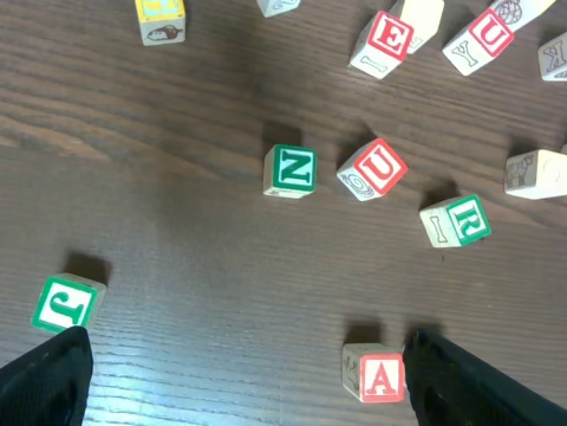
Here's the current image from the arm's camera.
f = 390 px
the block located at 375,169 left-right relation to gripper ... right
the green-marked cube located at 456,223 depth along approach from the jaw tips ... 7 inches
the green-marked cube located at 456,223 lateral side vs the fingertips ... right
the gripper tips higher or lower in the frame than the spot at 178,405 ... higher
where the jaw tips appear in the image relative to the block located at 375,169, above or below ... below
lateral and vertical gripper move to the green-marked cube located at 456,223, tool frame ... right 6 inches, down 2 inches
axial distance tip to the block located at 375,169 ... 7 inches
